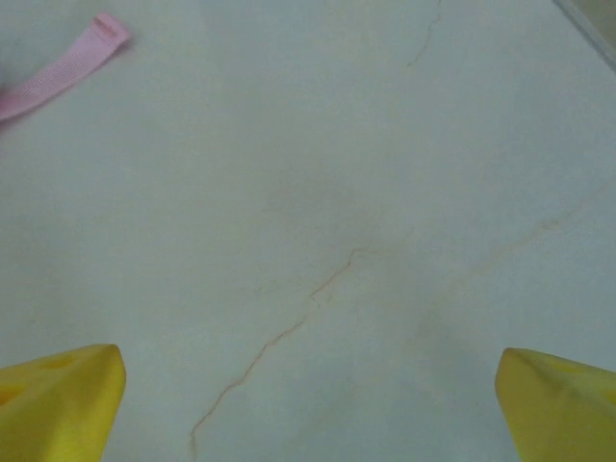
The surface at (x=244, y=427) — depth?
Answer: ~15.8 centimeters
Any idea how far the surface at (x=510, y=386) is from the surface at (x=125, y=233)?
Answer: ~18.2 centimeters
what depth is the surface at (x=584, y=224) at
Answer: ~19.0 centimeters
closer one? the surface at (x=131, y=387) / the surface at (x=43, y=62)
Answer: the surface at (x=131, y=387)
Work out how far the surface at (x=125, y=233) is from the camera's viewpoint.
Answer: ~19.6 centimeters
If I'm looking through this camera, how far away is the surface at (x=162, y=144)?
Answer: ~21.8 centimeters
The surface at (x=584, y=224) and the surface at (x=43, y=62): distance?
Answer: ~33.9 centimeters
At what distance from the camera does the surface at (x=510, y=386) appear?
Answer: ~8.9 centimeters
